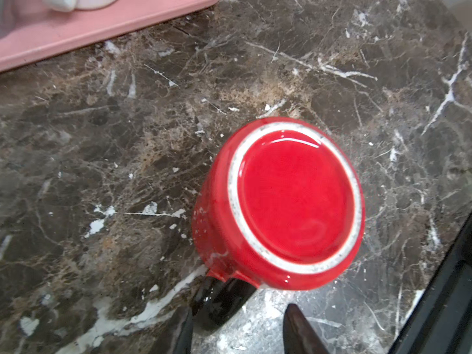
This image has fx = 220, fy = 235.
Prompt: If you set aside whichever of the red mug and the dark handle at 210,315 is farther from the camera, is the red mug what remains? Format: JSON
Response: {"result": "yes"}

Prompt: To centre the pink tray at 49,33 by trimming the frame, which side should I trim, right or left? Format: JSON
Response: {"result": "right"}

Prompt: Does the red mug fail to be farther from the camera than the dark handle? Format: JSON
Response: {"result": "yes"}

